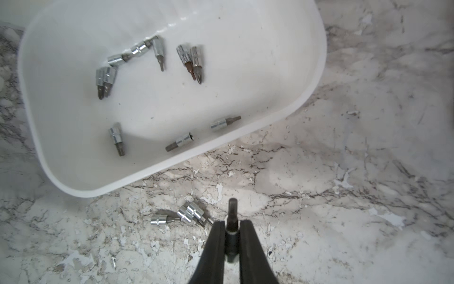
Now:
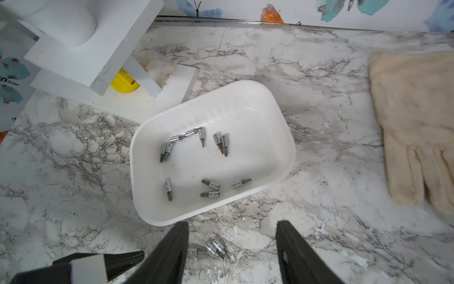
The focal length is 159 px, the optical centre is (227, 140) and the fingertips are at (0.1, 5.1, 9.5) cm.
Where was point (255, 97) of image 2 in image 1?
out of view
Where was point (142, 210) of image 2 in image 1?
[63, 177]
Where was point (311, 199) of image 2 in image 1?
[332, 141]
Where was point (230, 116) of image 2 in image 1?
[204, 13]
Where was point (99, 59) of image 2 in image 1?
out of view
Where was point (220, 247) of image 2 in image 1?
[199, 213]
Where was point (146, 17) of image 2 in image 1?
out of view
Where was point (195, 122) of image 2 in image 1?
[145, 27]
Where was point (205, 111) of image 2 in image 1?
[159, 5]
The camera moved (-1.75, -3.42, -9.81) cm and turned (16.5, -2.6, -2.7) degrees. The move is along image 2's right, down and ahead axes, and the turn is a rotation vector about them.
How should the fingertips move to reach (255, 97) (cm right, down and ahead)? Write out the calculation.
Same point in image 1: out of view, so can't triangulate
Depth by eye ~ 28.3 cm
Right of the camera ~ 4.8 cm
Down from the camera ~ -7.1 cm
Offset = (right, down, depth) - fingertips = (4.8, -7.1, 28.3) - (0.1, 5.1, 9.5) = (4.7, -12.2, 18.8) cm
Between the fingers? no
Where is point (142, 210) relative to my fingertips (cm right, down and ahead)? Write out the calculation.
Same point in image 1: (63, 177)
Lens distortion: small
Without the rotation = (63, 177) rotated by (-16.5, 2.6, 2.7) degrees = (58, 218)
Shift in x = 58 - 142 = -84 px
Pixels from centre = 58 - 227 = -169 px
Depth = (focal length * move right - pixels from centre * move ahead) / shift = (159 * (-1.75) - (-169) * (-9.81)) / (-84) = (-278.25 - 1657.89) / (-84) = -1936.14 / (-84) = 23.0 cm
Right of the camera ~ -12.3 cm
Down from the camera ~ 9.4 cm
Offset = (right, down, depth) - fingertips = (-12.3, 9.4, 23.0) - (0.1, 5.1, 9.5) = (-12.4, 4.3, 13.5) cm
Between the fingers? no
